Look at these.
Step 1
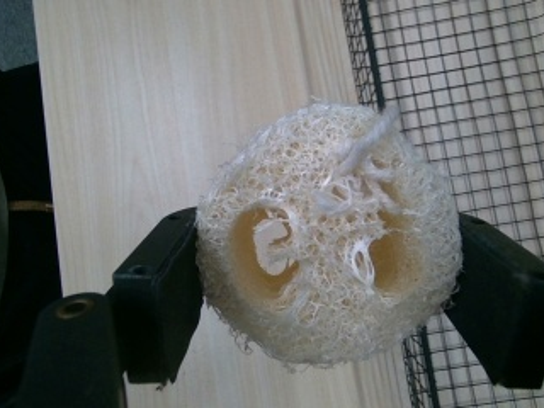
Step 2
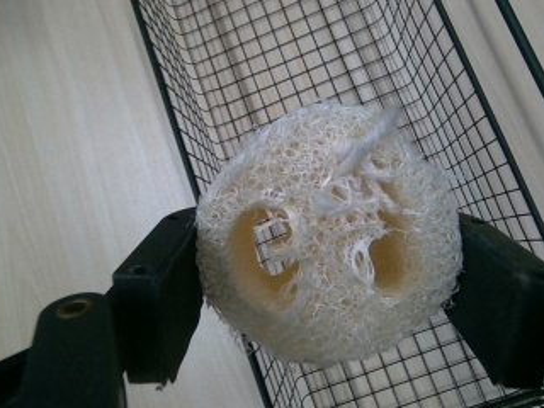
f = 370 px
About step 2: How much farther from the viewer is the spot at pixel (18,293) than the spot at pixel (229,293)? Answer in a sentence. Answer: Relative to the spot at pixel (229,293), the spot at pixel (18,293) is further back by 0.202 meters.
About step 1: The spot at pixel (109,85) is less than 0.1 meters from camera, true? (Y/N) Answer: N
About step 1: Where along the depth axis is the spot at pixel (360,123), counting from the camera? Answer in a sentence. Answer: The spot at pixel (360,123) is at a depth of 0.074 meters.
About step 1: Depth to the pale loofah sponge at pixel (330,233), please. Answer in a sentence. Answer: Relative to the camera, the pale loofah sponge at pixel (330,233) sits at a depth of 0.071 meters.
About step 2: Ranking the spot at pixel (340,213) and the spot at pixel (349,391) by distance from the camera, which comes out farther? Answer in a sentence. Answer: Given the spot at pixel (340,213) and the spot at pixel (349,391), the farther one from the lens is the spot at pixel (349,391).
